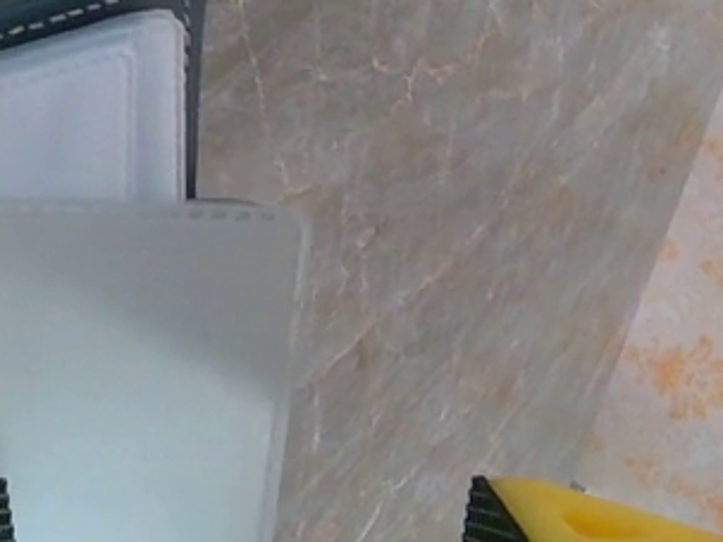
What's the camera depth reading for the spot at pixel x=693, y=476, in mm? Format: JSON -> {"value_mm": 622}
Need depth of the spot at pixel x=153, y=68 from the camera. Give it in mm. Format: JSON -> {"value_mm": 123}
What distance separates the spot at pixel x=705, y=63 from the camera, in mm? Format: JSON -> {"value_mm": 458}
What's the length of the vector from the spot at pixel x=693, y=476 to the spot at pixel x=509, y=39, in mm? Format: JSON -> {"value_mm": 454}
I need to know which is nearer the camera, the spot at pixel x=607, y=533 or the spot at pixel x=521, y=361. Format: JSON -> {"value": "spot at pixel x=607, y=533"}
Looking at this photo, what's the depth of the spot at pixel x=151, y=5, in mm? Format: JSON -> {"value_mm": 121}
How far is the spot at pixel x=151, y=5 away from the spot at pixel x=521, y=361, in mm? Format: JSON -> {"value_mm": 287}
